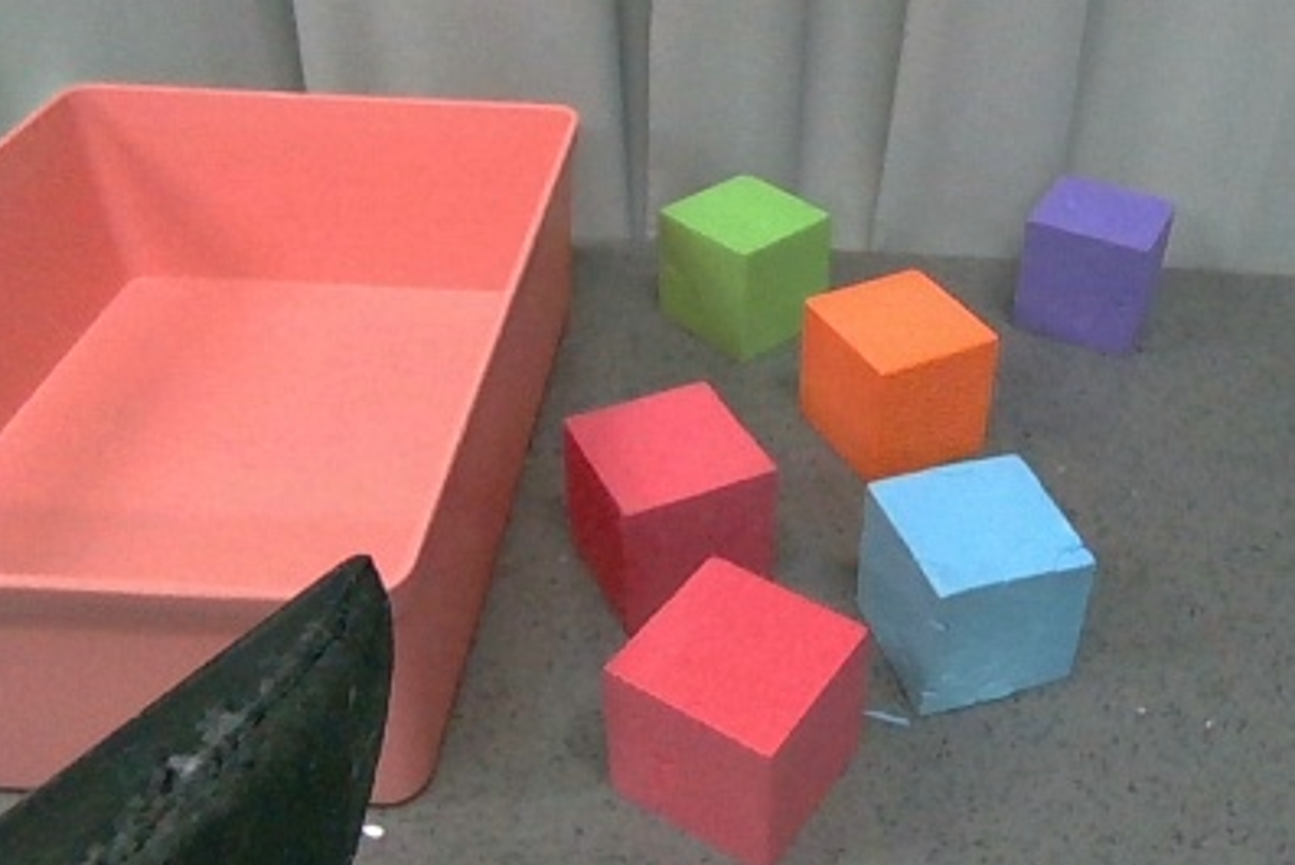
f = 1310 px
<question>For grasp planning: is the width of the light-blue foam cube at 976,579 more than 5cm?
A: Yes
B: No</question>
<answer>A</answer>
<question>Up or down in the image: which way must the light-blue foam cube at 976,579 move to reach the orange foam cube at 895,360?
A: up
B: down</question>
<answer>A</answer>
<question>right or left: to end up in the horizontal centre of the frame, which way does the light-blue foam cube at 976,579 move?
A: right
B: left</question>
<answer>B</answer>
